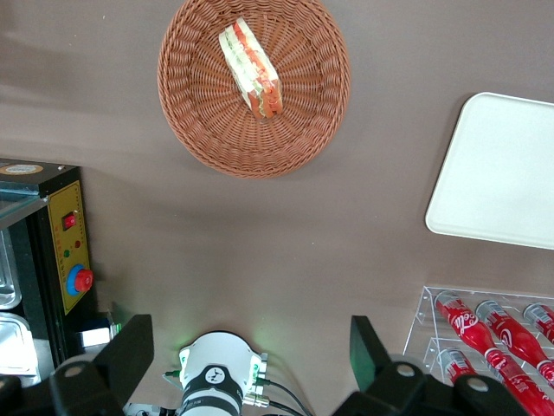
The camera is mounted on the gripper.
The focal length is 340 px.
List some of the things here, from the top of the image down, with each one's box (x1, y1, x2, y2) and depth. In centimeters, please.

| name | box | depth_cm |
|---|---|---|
| round wicker basket | [158, 0, 350, 178] | 56.1 |
| wrapped sandwich | [219, 17, 282, 120] | 44.0 |
| white rectangular tray | [426, 93, 554, 249] | 62.8 |
| black and yellow machine | [0, 159, 96, 385] | 56.4 |
| clear plastic bin | [403, 286, 554, 400] | 76.5 |
| red soda bottle | [476, 300, 554, 387] | 63.5 |
| red soda bottle | [439, 348, 477, 384] | 65.4 |

